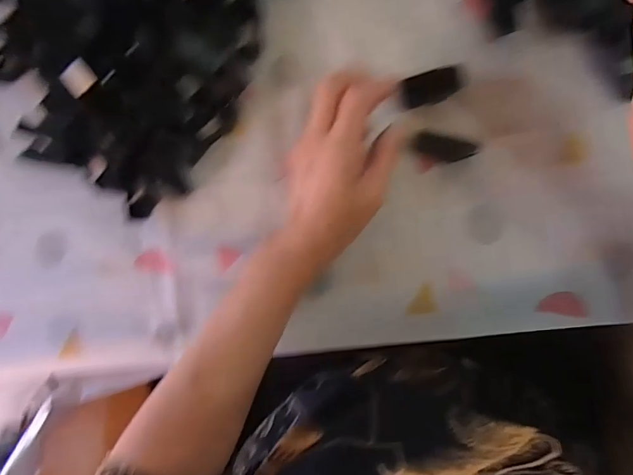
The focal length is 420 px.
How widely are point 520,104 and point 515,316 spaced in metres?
0.17

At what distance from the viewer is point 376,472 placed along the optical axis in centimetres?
26.6

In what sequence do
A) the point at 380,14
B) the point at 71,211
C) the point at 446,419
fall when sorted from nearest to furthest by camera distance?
the point at 446,419 → the point at 380,14 → the point at 71,211

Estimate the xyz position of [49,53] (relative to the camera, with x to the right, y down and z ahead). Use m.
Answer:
(-0.226, -0.156, 0.357)

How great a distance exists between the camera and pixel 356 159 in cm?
30.1

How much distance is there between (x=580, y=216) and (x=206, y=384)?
0.31 m

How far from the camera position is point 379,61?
0.35m

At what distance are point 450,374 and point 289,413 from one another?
0.506 feet

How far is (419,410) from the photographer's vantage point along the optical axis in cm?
32.7

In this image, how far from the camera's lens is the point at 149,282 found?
379 millimetres

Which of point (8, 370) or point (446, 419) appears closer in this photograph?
point (446, 419)

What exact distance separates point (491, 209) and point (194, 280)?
25.8 centimetres

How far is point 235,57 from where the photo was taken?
0.37 m

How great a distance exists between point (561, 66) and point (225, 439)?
0.38 m

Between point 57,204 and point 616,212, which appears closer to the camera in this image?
point 616,212

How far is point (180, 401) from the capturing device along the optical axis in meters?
0.29

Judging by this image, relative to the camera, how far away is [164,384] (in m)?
0.30

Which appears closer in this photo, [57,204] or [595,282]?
[595,282]

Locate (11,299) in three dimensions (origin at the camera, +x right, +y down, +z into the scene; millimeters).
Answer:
(-291, 59, 402)

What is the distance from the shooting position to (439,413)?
323 mm

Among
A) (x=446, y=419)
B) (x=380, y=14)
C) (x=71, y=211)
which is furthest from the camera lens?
(x=71, y=211)

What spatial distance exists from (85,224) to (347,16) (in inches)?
11.58

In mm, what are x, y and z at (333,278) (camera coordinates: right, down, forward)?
(14, 34, 348)
